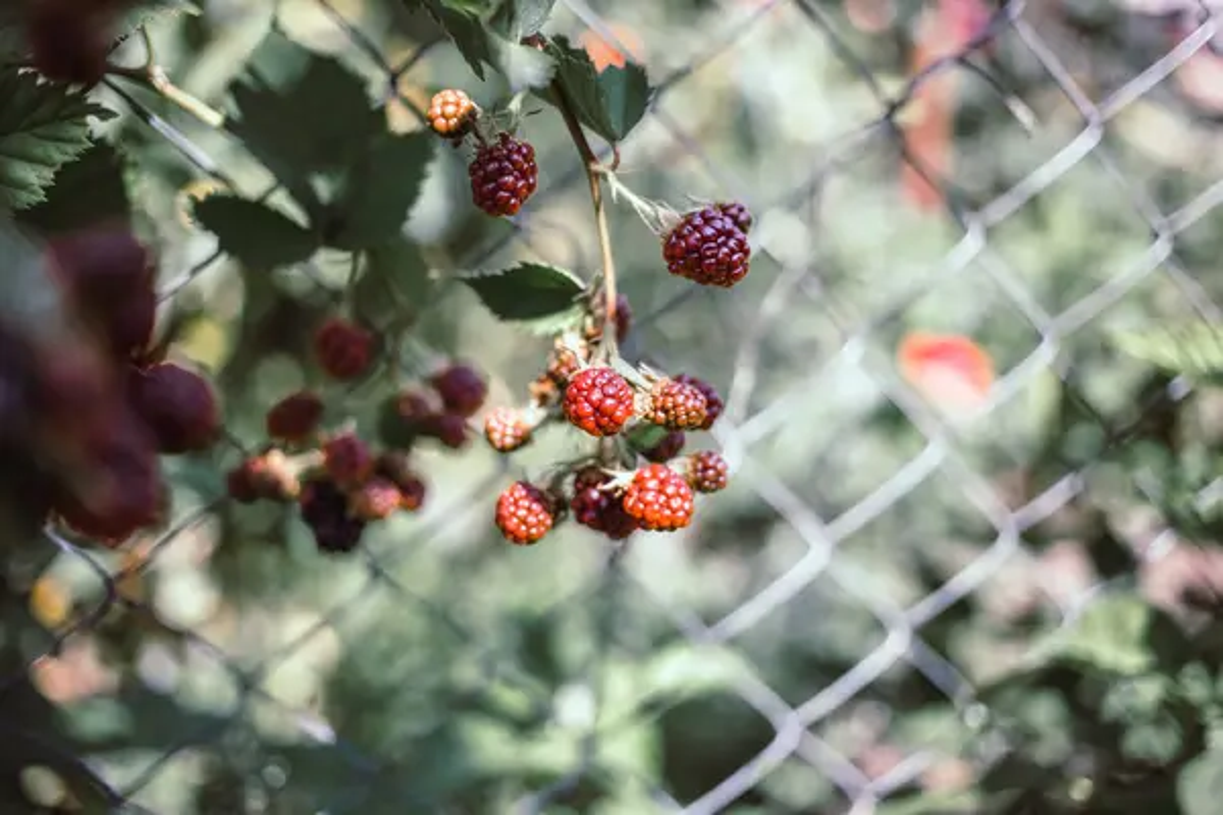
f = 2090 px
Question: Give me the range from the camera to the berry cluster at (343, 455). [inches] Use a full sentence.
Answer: The estimated depth of the berry cluster at (343, 455) from the camera is 20.5 in.

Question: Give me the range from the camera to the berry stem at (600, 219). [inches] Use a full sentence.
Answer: The estimated depth of the berry stem at (600, 219) from the camera is 17.3 in.

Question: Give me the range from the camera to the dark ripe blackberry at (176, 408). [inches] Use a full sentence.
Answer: The estimated depth of the dark ripe blackberry at (176, 408) from the camera is 14.2 in.

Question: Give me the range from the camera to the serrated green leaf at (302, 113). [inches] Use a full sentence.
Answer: The estimated depth of the serrated green leaf at (302, 113) from the camera is 19.7 in.

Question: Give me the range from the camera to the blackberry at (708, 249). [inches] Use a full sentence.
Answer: The estimated depth of the blackberry at (708, 249) from the camera is 16.7 in.

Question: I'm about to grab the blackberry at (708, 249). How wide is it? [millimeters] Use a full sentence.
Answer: To fit around the blackberry at (708, 249), the fingers should spread 17 mm.

